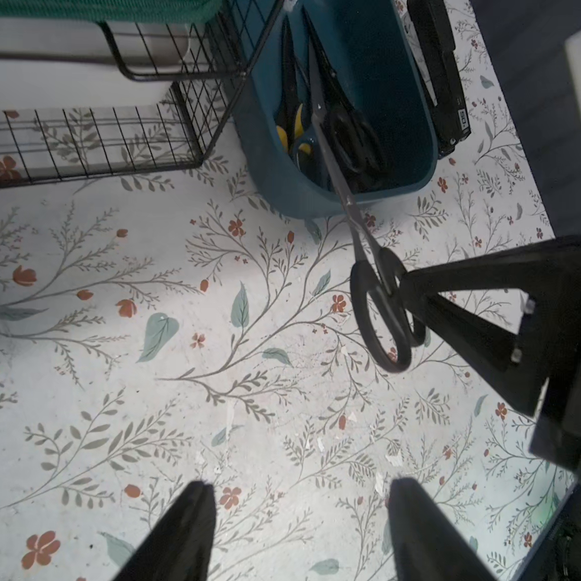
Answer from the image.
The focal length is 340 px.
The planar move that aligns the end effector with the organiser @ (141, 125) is 4.3 inches to the left and 3.3 inches up.
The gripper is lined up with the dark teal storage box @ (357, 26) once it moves 2.3 inches to the right and 6.4 inches up.
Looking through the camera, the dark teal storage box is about 13.0 inches away.
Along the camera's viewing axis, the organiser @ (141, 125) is 9.5 inches out.
